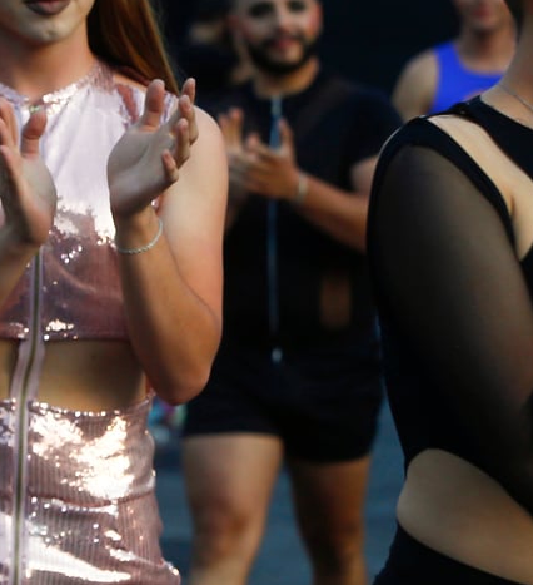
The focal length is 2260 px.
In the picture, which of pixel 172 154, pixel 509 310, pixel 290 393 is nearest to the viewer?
pixel 509 310

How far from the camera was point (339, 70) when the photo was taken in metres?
14.0

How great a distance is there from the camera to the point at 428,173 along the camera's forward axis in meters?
2.64

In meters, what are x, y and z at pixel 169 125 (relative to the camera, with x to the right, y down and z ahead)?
(-0.13, -0.23, 3.09)

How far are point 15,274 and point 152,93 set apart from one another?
32 cm

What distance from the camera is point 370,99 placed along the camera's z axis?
5824 mm

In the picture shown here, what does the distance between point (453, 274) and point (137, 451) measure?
1004mm

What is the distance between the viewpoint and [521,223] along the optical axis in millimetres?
2652

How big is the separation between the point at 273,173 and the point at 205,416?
0.62 meters

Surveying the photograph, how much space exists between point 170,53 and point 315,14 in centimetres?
208

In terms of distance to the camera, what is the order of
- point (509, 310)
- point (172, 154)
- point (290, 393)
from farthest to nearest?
point (290, 393) → point (172, 154) → point (509, 310)

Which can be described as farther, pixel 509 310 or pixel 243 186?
pixel 243 186

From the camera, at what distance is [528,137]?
8.92 feet

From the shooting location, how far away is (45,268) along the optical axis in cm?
338

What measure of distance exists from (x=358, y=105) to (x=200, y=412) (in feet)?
2.98

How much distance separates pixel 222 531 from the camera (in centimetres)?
542

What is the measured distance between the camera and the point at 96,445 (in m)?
3.38

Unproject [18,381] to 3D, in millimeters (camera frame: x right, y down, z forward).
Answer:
(-367, 131, 3360)

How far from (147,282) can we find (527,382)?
33.5 inches

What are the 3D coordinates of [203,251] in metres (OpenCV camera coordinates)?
(-0.10, -0.06, 3.41)

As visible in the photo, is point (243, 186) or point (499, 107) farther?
point (243, 186)

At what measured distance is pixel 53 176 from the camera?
3.45m
